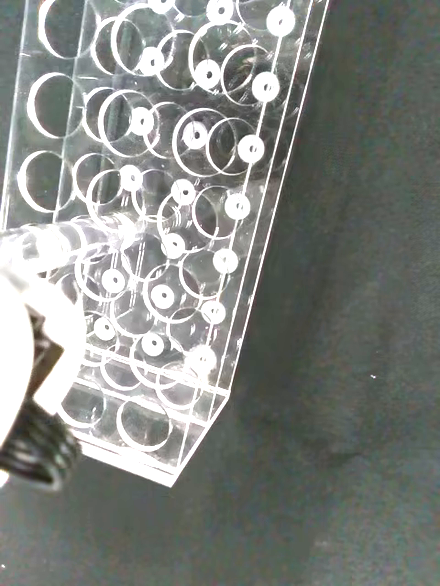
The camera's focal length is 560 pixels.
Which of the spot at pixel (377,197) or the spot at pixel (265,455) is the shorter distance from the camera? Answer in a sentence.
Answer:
From the camera's viewpoint, the closer of the spot at pixel (377,197) and the spot at pixel (265,455) is the spot at pixel (377,197).
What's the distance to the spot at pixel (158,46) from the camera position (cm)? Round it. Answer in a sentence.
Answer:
The spot at pixel (158,46) is at a depth of 23 cm.
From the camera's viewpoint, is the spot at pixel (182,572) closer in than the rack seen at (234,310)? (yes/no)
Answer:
no
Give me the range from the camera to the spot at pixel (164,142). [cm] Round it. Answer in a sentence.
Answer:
The spot at pixel (164,142) appears at a camera distance of 24 cm.
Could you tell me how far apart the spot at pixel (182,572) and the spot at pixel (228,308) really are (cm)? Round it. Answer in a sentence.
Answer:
The direct distance between the spot at pixel (182,572) and the spot at pixel (228,308) works out to 14 cm.
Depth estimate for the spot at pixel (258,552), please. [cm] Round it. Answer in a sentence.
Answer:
The spot at pixel (258,552) has a depth from the camera of 27 cm.
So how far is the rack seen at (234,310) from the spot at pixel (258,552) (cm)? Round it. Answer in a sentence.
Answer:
The vector from the rack seen at (234,310) to the spot at pixel (258,552) has a length of 12 cm.
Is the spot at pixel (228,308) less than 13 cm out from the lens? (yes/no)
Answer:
no
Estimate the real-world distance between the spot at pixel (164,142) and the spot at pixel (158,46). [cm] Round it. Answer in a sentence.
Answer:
The distance of the spot at pixel (164,142) from the spot at pixel (158,46) is about 4 cm.
